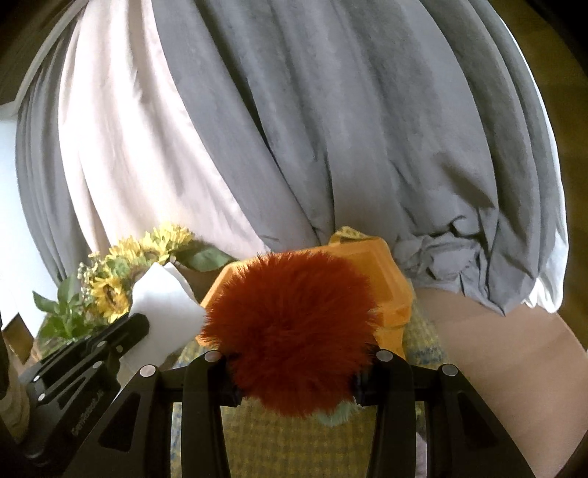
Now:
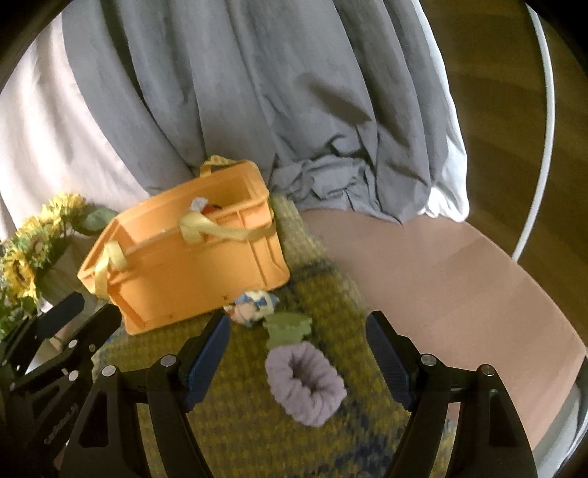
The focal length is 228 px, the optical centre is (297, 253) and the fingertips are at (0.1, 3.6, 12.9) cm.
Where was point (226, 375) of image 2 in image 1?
[329, 445]
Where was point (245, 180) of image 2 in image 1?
[377, 259]
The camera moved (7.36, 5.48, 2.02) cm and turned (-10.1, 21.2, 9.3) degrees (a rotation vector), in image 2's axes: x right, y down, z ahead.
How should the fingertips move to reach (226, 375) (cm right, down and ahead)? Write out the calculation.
In image 1: (329, 445)
Lens distortion: too large to triangulate
Depth ≈ 23.0 cm
Right of the camera ≈ -8.4 cm
Down from the camera ≈ 14.4 cm
Offset = (right, down, depth) - fingertips = (-8.4, 14.4, 23.0) - (0.1, 3.6, 12.9) = (-8.5, 10.8, 10.1) cm
Would closing now pinch that exact spot? no
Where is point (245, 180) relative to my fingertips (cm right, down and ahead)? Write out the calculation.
In image 1: (377, 259)
Lens distortion: too large to triangulate
Depth ≈ 32.9 cm
Right of the camera ≈ -7.9 cm
Down from the camera ≈ -11.1 cm
Offset = (right, down, depth) - fingertips = (-7.9, -11.1, 32.9) - (0.1, 3.6, 12.9) = (-8.0, -14.7, 20.0) cm
Would closing now pinch that exact spot? no
